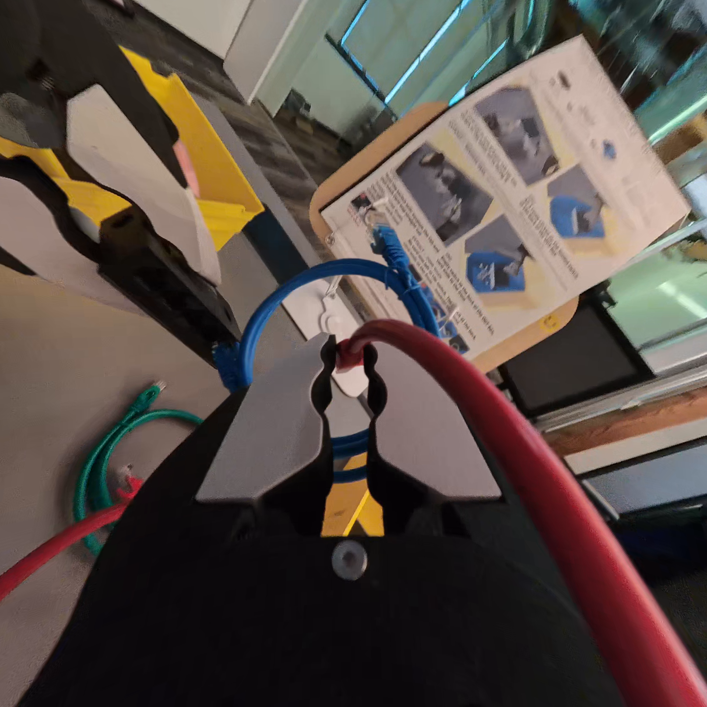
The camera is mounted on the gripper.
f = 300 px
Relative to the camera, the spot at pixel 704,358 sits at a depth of 3.37m.
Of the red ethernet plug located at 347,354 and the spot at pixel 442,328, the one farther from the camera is the spot at pixel 442,328.
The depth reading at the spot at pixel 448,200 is 0.38m.
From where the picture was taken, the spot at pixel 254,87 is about 2.67m away.
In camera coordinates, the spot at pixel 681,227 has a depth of 2.88m.
